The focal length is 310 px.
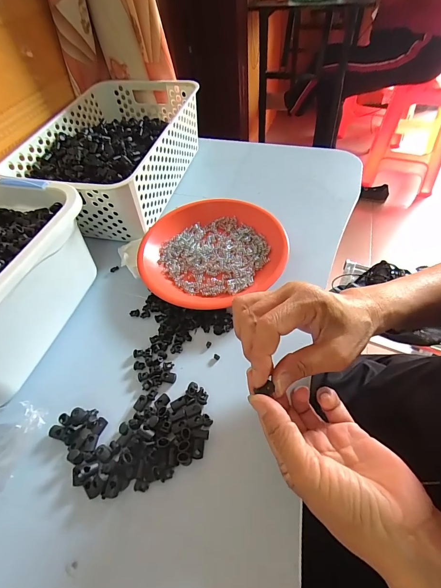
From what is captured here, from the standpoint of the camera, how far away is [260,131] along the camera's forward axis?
6.184 feet

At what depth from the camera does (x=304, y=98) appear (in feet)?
4.697

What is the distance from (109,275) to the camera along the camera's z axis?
42.6cm

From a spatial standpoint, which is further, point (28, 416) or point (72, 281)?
point (72, 281)

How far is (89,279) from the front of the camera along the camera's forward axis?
1.337 feet

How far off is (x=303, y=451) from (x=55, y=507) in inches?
8.44

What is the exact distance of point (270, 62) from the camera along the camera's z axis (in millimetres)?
1243

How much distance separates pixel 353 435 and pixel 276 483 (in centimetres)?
7.6

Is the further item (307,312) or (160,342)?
(160,342)

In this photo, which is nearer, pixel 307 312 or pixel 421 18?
pixel 307 312

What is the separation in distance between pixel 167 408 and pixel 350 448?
16.5cm

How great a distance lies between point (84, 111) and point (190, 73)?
135.6 cm

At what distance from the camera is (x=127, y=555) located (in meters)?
0.246

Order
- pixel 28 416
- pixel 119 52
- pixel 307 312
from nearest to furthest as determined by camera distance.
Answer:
pixel 307 312
pixel 28 416
pixel 119 52

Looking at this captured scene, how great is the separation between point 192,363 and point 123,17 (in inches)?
21.69

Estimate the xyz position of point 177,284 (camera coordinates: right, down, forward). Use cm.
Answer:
(-5.6, -1.3, 40.3)

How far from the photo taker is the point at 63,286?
1.193 feet

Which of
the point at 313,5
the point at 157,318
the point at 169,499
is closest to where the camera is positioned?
the point at 169,499

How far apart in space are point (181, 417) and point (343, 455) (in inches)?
5.65

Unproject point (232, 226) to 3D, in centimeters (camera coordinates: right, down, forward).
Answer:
(1.8, -10.2, 45.1)

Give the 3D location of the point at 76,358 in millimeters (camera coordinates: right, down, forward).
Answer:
(-162, 71, 351)

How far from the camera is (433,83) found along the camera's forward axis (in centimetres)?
112.2

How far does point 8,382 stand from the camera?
0.309 metres
